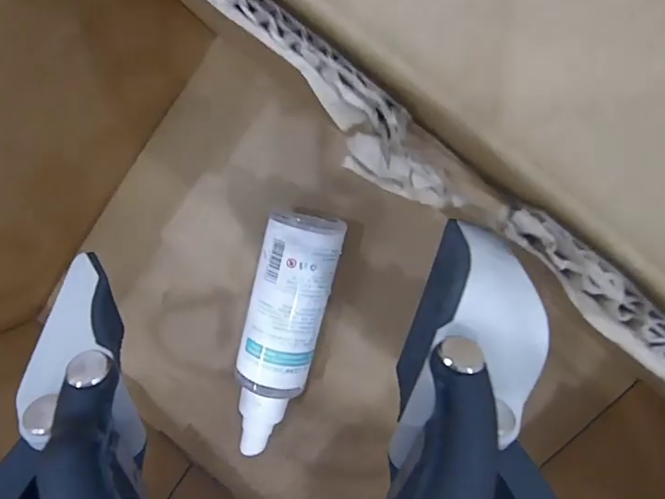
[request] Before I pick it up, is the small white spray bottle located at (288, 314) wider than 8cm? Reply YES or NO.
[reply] NO
